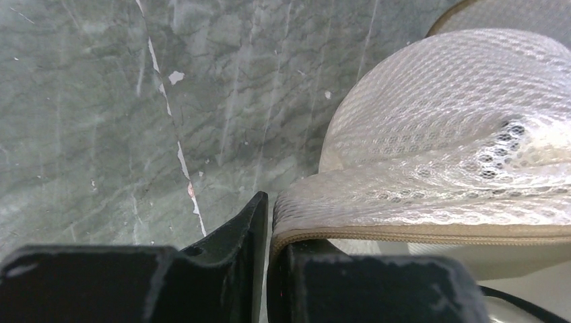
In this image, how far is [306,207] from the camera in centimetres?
10.1

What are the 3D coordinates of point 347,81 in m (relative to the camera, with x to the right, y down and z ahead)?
(0.049, -0.065, 0.230)

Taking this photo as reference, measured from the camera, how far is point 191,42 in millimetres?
165

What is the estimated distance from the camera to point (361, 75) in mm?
236

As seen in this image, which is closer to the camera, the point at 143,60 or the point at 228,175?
the point at 143,60

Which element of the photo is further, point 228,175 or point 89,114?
point 228,175

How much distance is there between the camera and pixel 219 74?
0.177 meters

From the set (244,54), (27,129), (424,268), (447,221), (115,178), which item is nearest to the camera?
(424,268)

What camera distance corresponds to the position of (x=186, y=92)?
6.68 inches

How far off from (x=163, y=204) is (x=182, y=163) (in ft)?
0.091

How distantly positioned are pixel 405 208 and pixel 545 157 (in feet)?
0.145

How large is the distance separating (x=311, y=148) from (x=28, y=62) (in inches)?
6.76

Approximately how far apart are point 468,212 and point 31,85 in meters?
0.187

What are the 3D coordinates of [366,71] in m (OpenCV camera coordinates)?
(0.067, -0.075, 0.238)

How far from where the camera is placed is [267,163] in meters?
0.211

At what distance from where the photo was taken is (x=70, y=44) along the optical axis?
0.449 feet

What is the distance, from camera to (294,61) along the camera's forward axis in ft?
0.662

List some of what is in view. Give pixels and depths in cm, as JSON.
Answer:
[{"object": "grey marbled table", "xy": [101, 101], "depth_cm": 14.9}]
